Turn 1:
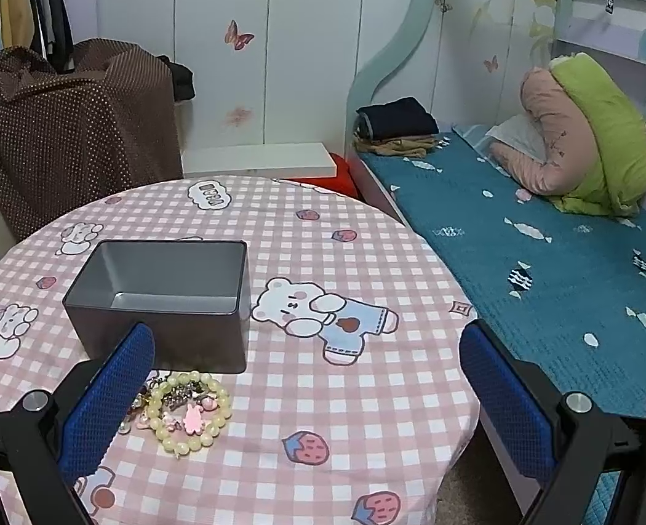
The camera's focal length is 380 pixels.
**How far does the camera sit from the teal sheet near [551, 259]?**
The camera is 94.3 centimetres from the teal sheet near [551, 259].

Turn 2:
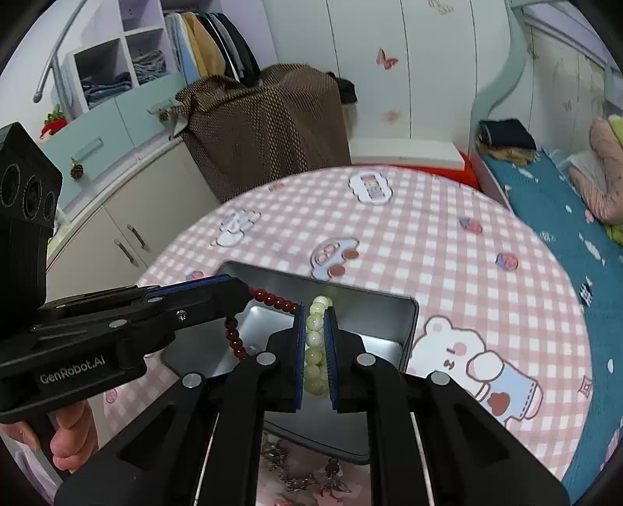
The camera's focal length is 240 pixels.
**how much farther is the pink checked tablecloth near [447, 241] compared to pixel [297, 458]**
It's 11.3 centimetres farther away.

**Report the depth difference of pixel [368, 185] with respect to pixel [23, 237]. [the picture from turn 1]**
By about 52.9 centimetres.

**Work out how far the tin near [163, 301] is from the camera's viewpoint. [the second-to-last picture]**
The tin near [163, 301] sits about 35.5 centimetres away.

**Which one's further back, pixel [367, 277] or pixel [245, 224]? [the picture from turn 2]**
I think pixel [245, 224].

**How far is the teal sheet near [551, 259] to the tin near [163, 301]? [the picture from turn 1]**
It's about 100.0 centimetres.

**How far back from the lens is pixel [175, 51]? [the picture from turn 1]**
That's 131.9 centimetres.

